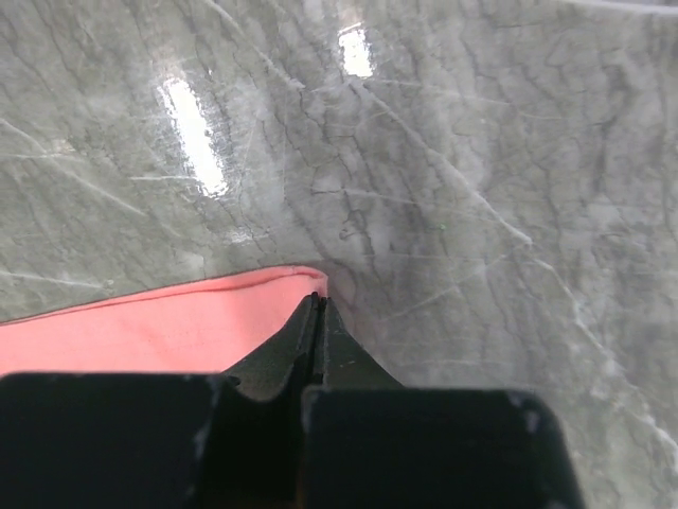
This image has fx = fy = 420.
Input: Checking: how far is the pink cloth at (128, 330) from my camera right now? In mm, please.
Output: 183
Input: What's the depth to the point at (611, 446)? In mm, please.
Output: 195
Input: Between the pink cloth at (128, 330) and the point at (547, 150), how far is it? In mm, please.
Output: 188
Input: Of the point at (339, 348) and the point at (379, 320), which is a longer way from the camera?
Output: point at (379, 320)
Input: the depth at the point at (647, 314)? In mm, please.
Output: 172
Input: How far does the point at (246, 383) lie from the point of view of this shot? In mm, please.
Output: 74
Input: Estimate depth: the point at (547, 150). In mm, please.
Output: 153
